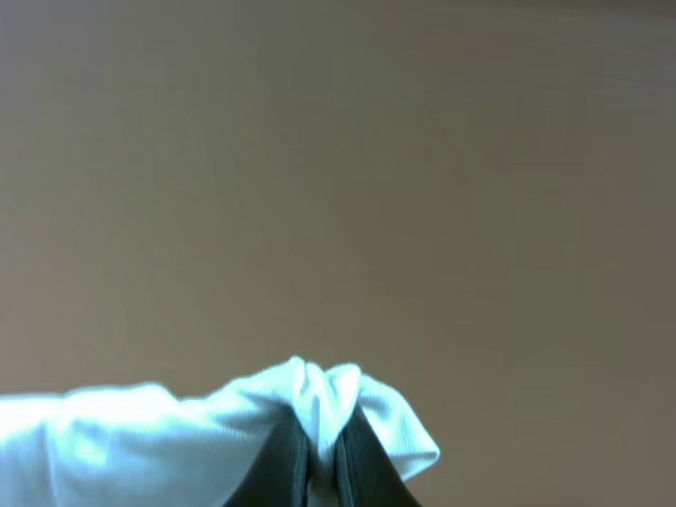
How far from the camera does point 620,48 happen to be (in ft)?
0.86

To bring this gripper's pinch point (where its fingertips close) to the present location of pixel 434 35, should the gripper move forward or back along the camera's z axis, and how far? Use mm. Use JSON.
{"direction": "forward", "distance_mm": 165}

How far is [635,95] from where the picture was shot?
26.4 centimetres

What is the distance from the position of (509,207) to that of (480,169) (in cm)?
2.8

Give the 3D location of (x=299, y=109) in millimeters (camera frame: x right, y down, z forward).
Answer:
(-22, -83, 261)

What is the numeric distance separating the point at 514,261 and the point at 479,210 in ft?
0.12

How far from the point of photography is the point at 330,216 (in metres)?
0.27

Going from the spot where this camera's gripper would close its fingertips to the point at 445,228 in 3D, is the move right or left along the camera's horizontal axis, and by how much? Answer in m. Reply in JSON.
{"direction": "right", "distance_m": 0.065}

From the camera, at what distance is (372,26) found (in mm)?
259

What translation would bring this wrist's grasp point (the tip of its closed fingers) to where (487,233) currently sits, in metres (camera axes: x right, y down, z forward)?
(0.090, -0.047, 0.174)

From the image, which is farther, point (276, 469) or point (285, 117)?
point (285, 117)

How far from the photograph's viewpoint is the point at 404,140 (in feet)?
0.86

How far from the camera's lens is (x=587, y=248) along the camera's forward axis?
0.27 metres

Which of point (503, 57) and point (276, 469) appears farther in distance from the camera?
point (503, 57)

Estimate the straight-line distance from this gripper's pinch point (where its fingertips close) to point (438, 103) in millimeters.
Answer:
215

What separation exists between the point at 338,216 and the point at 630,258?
0.571 ft

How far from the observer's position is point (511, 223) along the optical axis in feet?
0.88

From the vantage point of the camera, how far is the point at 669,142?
266 millimetres

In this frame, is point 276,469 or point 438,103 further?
point 438,103

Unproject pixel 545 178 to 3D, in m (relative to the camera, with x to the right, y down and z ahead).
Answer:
(0.121, -0.044, 0.267)

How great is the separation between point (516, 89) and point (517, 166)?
44mm

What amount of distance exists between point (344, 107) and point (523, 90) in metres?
0.10

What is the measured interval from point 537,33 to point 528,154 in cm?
6.9

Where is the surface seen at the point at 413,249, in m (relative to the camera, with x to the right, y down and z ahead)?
(0.044, -0.002, 0.268)

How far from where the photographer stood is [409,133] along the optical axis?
26.3 centimetres
